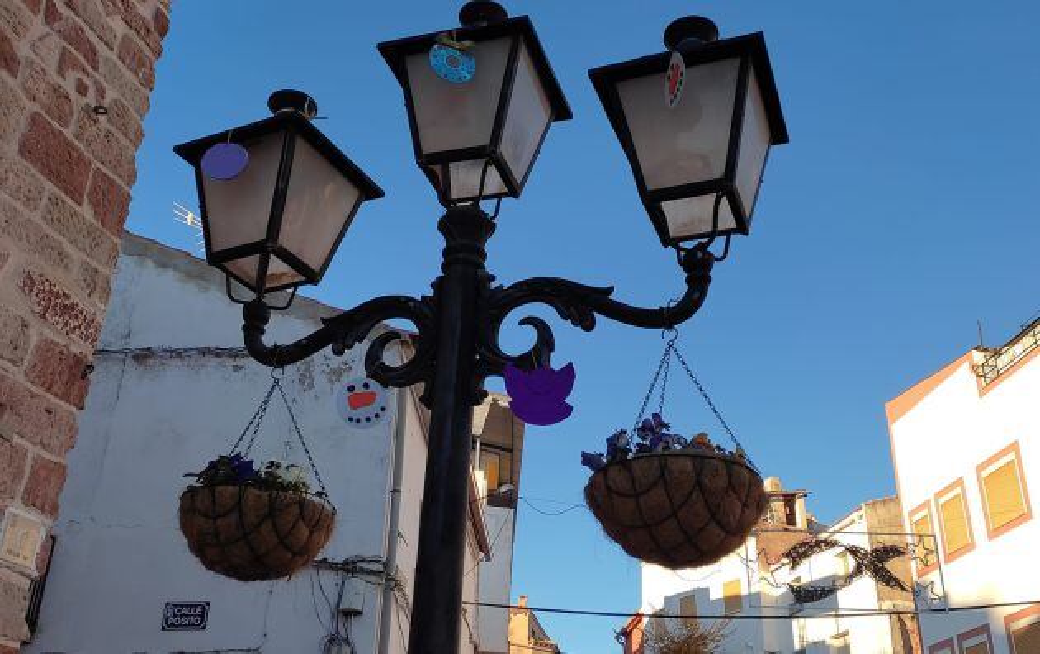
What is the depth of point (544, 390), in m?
3.082
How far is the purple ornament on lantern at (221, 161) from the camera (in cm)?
364.8
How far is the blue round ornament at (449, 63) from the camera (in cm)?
327.9
